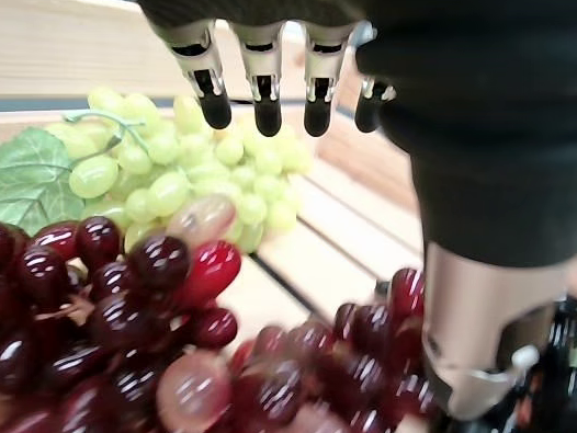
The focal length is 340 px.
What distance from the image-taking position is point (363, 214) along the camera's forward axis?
1.273 ft

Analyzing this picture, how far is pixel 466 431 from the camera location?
0.140 meters

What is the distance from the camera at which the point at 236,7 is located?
0.255 feet

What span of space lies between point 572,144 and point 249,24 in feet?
0.232

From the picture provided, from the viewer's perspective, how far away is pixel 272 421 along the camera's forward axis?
0.118 metres

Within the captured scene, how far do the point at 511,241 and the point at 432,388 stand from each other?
59mm

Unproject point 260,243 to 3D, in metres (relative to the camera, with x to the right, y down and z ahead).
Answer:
(-0.024, 0.024, 0.297)

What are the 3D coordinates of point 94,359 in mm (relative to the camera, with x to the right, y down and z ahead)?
(-75, 56, 134)

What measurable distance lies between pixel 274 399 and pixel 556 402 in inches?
4.47

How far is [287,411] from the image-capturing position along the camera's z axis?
119 millimetres

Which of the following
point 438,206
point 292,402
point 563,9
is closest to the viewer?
point 563,9

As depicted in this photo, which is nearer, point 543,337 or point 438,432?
point 543,337

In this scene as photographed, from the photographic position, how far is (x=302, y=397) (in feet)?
0.416

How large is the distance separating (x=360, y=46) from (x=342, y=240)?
0.274 metres

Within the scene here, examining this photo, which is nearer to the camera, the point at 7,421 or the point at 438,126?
the point at 438,126

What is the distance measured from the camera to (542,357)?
0.140 metres

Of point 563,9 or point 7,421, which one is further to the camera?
point 7,421

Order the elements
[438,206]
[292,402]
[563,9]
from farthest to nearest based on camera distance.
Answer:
[292,402], [438,206], [563,9]

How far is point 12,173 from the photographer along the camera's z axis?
20.2 centimetres

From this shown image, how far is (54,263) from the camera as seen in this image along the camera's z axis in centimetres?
14.3

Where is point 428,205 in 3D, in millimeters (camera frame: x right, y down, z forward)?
(29, -2, 70)

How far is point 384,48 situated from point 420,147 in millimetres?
18
